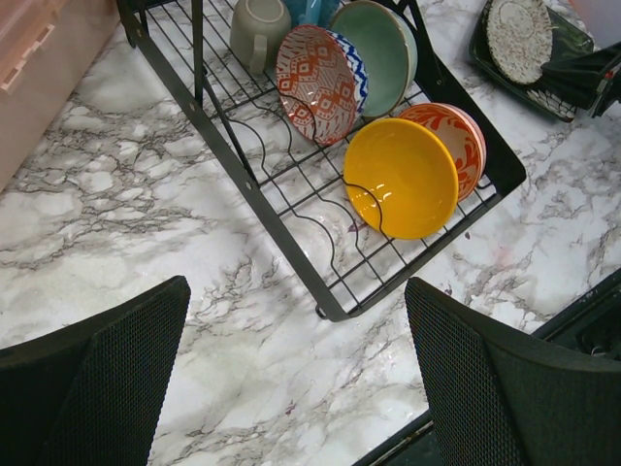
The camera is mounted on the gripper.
Prompt: If this photo were mirrored horizontally, on which side of the mug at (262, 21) would the gripper appear, left or right?
[A] left
[B] right
Response: A

Prompt: Seen from the wrist camera, if the arm fetches the mug and brings it back to the gripper's starting point, is the trip out a move to the left?
[A] yes
[B] no
Response: A

